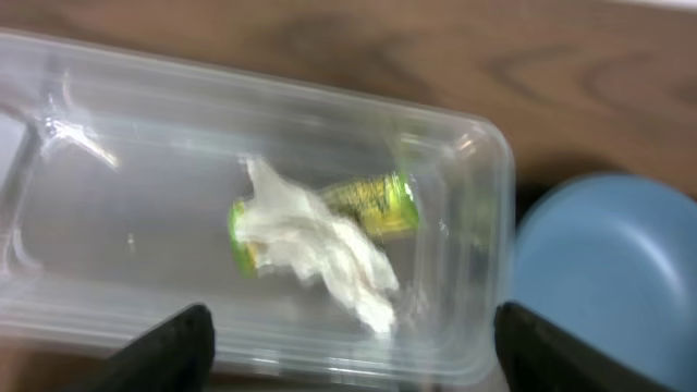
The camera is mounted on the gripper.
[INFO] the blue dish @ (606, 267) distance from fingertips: 289 millimeters
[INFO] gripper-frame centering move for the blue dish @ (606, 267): right 212 millimeters, down 108 millimeters
